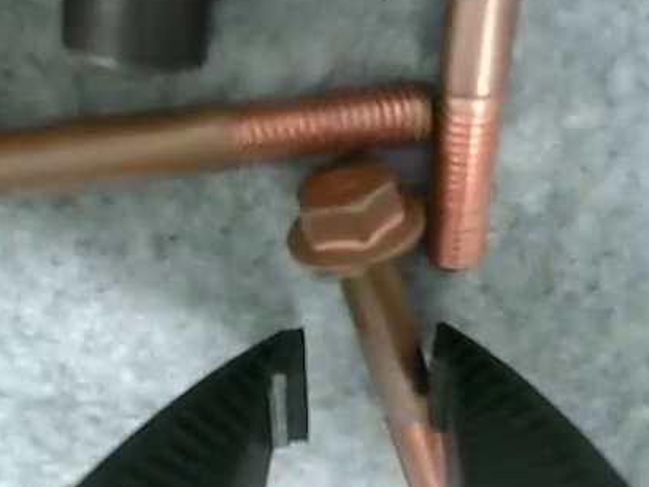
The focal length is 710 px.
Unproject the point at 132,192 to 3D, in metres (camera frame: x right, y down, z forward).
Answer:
(-0.030, -0.008, 0.112)

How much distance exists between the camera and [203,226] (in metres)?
0.12

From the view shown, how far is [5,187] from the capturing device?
3.86 inches

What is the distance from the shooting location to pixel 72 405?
131 millimetres

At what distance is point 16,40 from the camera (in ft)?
0.33

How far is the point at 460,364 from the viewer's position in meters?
0.11

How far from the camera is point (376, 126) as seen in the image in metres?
0.10

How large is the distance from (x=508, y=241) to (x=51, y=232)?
0.07 m

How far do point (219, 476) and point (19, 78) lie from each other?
0.06 meters

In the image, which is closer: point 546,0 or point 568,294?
point 546,0

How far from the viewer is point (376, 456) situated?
0.462ft

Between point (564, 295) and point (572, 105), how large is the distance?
0.04 m

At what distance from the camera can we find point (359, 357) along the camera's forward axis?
12.9cm

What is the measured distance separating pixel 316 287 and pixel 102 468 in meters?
0.04

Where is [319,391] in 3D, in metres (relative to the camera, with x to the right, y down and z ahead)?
(-0.001, 0.027, 0.132)

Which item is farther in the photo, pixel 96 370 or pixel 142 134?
pixel 96 370

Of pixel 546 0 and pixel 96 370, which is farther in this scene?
pixel 96 370

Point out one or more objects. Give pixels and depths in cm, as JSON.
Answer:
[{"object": "small copper bolt", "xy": [359, 232], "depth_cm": 10.0}]
